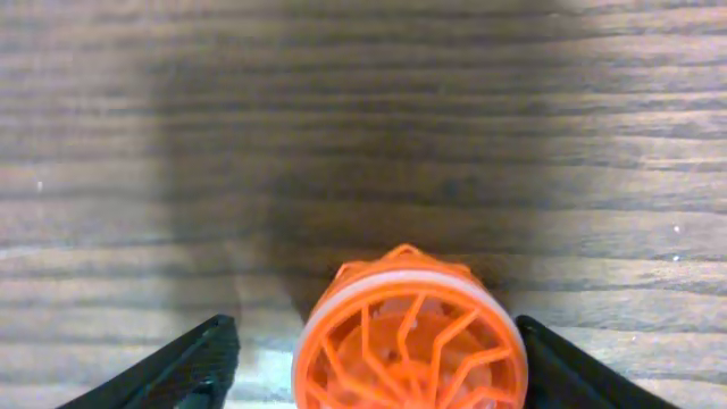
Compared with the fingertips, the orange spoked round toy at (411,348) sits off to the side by 0.011 meters right.
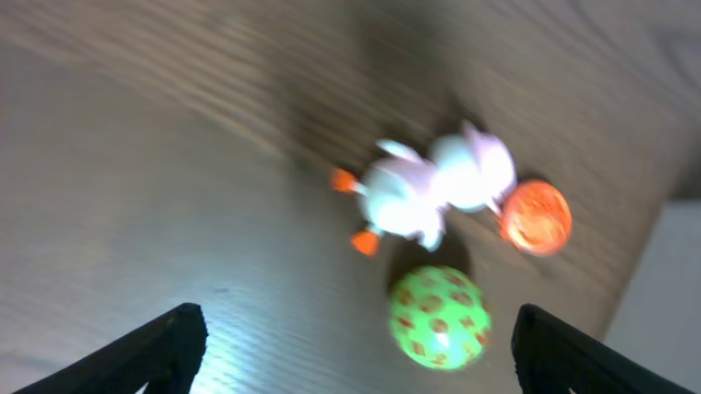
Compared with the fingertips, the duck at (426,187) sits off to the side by 0.050 meters right.
